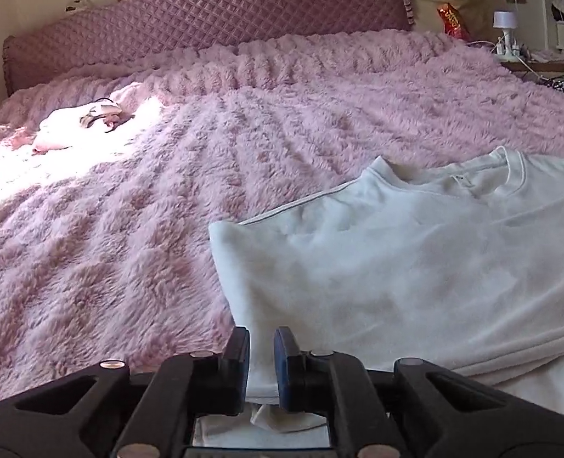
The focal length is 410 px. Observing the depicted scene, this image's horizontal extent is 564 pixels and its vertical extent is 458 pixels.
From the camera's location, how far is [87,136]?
1.092 meters

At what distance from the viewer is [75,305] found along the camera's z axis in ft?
1.018

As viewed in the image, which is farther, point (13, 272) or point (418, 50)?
point (418, 50)

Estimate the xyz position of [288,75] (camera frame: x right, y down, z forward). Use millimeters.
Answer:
(30, -570, 1465)

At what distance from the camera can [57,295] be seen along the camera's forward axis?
0.324 meters

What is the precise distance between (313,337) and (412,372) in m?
0.148

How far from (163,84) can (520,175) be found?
4.471ft

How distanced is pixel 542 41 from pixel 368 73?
178.0cm

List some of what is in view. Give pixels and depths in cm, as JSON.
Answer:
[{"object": "small pale garment", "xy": [82, 122], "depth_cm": 113.3}, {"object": "fluffy pink blanket", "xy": [38, 229], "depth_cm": 48.4}, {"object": "lamp", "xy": [507, 26], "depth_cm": 129.8}, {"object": "quilted purple headboard", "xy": [214, 15], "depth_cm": 176.5}, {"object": "white long-sleeved shirt", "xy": [450, 256], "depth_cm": 28.4}]

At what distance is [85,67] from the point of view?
170.3 centimetres

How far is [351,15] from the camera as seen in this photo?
1786 mm

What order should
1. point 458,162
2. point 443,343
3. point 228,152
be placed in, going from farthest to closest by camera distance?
point 228,152, point 458,162, point 443,343

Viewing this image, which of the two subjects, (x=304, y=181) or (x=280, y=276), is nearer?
(x=280, y=276)

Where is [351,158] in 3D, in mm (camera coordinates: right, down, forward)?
(96, -96, 557)

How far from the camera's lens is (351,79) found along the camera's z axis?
134.0cm

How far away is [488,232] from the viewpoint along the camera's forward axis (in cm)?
31.4

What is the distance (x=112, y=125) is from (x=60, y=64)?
38.25 inches

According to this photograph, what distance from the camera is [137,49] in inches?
69.71
